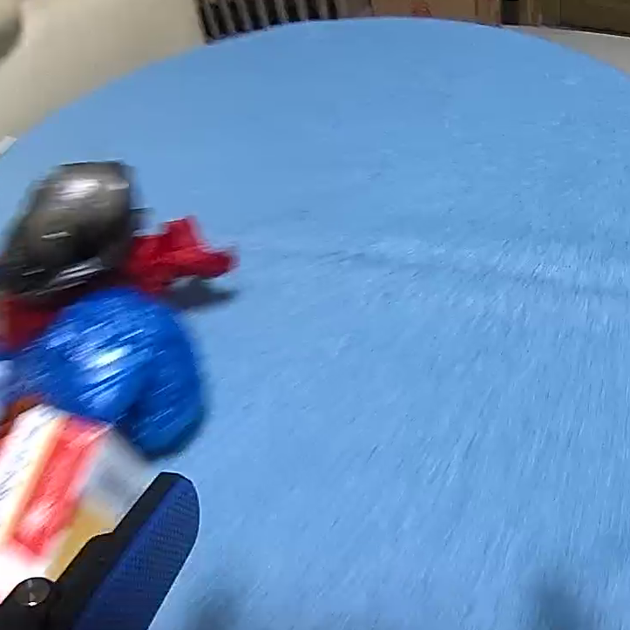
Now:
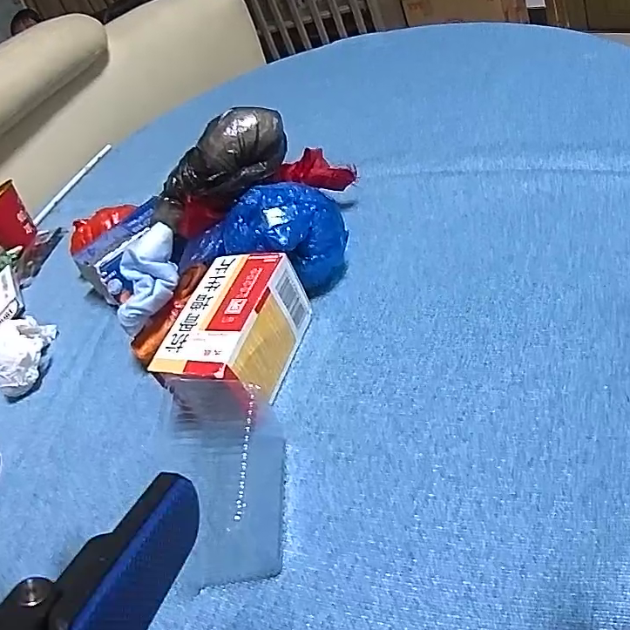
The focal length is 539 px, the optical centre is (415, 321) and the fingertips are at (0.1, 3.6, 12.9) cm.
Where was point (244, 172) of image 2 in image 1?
[73, 269]
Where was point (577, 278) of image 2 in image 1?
[528, 496]
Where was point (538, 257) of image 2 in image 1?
[474, 445]
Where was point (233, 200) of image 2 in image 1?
[61, 309]
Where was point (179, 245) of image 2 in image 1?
[6, 357]
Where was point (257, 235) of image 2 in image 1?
[74, 390]
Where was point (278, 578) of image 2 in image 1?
out of view
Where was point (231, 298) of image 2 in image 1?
[33, 502]
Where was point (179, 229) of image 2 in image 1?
[4, 335]
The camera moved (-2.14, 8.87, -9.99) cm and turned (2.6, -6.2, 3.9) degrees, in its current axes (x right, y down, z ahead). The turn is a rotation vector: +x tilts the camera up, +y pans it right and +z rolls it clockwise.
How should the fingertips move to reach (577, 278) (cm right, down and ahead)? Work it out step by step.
Match in image 1: (528, 496)
Lens distortion: small
With the camera's turn undone = (528, 496) rotated by (-2.6, 6.2, -3.9) degrees = (606, 519)
Parallax in y = 519 - 278 = 241 px
Pixels from centre = 519 - 321 = 198 px
Depth = (focal length * move down - pixels from centre * move ahead) / parallax = (539 * 8.87 - 198 * (-9.99)) / 241 = (4780.93 - (-1978.02)) / 241 = 6758.95 / 241 = 28.0 cm
Right of the camera ~ 8.7 cm
Down from the camera ~ -2.3 cm
Offset = (right, down, depth) - fingertips = (8.7, -2.3, 28.0) - (0.1, 3.6, 12.9) = (8.6, -5.9, 15.1) cm
Between the fingers? no
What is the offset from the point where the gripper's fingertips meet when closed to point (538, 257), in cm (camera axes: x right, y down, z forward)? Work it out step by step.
Match in image 1: (474, 445)
Lens distortion: small
With the camera's turn undone = (474, 445) rotated by (-2.6, 6.2, -3.9) degrees = (544, 467)
Parallax in y = 467 - 257 = 210 px
Pixels from centre = 467 - 321 = 146 px
Depth = (focal length * move down - pixels from centre * move ahead) / parallax = (539 * 8.87 - 146 * (-9.99)) / 210 = (4780.93 - (-1458.54)) / 210 = 6239.47 / 210 = 29.7 cm
Right of the camera = (x - centre x) * depth / focal length = (538 - 415) * 29.7 / 539 = 6.8 cm
Down from the camera = (y - centre y) * depth / focal length = (257 - 321) * 29.7 / 539 = -3.5 cm
Offset = (right, down, depth) - fingertips = (6.8, -3.5, 29.7) - (0.1, 3.6, 12.9) = (6.7, -7.1, 16.8) cm
Between the fingers? no
